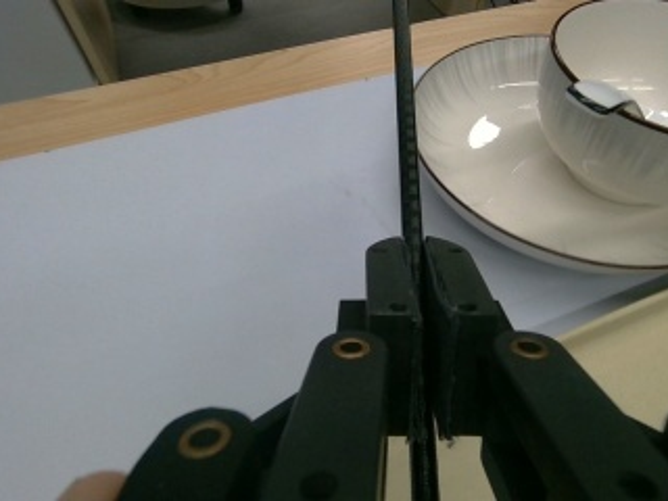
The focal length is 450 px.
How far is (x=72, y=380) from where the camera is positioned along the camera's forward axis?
18.7cm

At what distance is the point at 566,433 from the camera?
0.051 meters

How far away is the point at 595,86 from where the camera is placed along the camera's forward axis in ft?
0.496

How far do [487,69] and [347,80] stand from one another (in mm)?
112

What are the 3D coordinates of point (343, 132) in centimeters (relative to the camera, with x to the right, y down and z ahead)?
(0.6, -7.1, 27.5)

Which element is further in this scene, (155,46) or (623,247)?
(155,46)

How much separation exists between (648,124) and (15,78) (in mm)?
1359

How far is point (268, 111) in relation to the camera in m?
0.290

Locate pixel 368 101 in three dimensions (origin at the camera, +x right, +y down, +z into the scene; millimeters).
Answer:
(23, -97, 293)

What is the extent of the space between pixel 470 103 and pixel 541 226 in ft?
0.316

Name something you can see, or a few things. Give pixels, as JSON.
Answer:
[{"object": "chopstick", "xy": [406, 134]}]

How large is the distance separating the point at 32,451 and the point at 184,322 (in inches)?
2.68

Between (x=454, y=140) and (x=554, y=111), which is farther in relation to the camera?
(x=454, y=140)

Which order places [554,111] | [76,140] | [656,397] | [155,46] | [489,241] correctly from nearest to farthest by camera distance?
1. [656,397]
2. [554,111]
3. [489,241]
4. [76,140]
5. [155,46]

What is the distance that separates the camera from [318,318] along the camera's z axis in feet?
0.653

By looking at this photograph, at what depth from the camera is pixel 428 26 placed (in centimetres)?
39.0

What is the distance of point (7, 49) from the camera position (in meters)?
1.085

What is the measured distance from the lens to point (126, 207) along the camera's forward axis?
245mm
